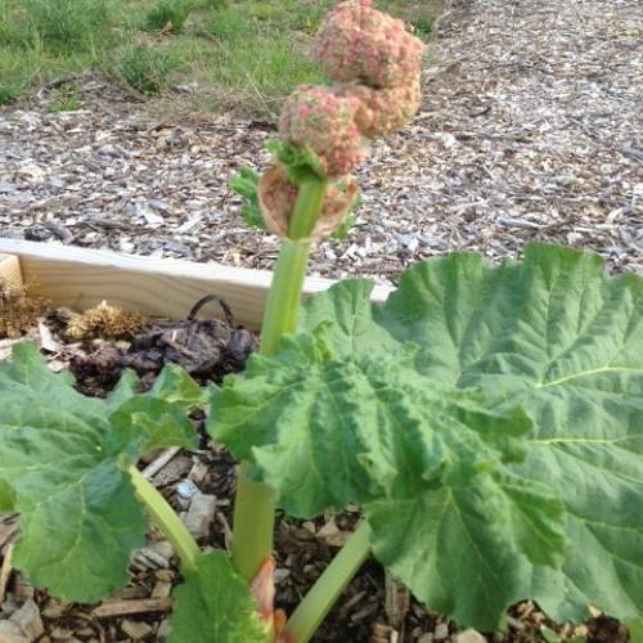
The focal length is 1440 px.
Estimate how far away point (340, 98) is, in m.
1.02
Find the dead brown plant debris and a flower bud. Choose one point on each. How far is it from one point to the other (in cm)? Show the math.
Dead brown plant debris: pixel (106, 323), depth ≈ 168.6 cm
Flower bud: pixel (287, 197), depth ≈ 109.5 cm
Gap across the image ≈ 24.6 cm
Depth gap = 168.6 - 109.5 = 59.1 cm
Distance = √(gap across the image² + depth gap²) = √(24.6² + 59.1²) = 64.0 cm
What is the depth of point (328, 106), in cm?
101.2
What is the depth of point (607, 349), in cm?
124.4
